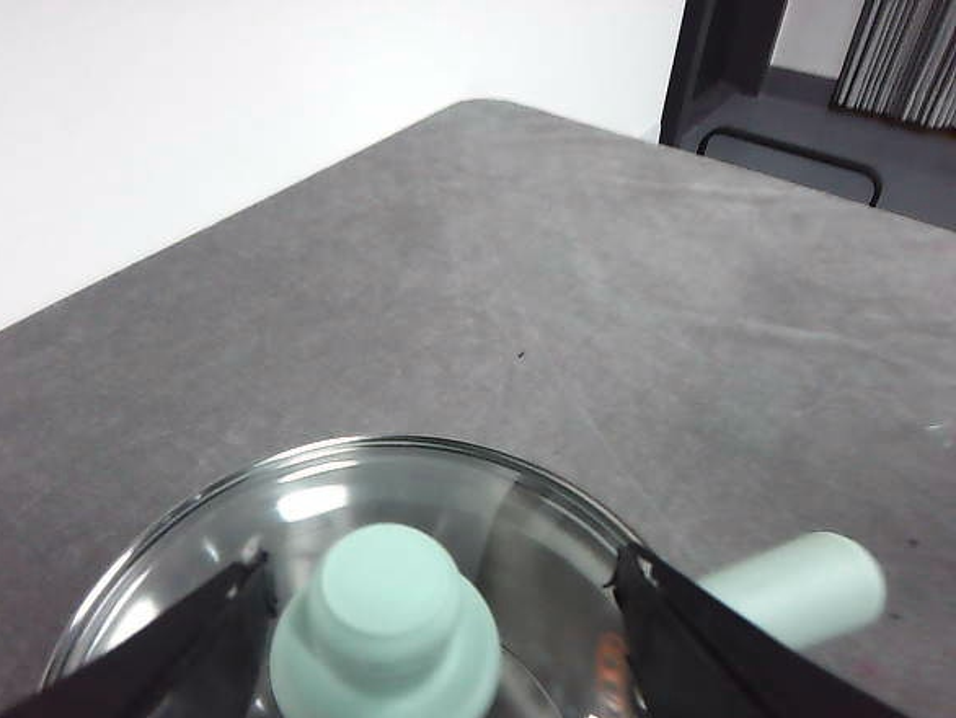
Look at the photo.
Still short of the lid at (534, 542) after the jaws advance 13 centimeters straight ahead? No.
State the lateral offset of the lid at (534, 542) with respect to the gripper tips. Right 2.4 centimeters.
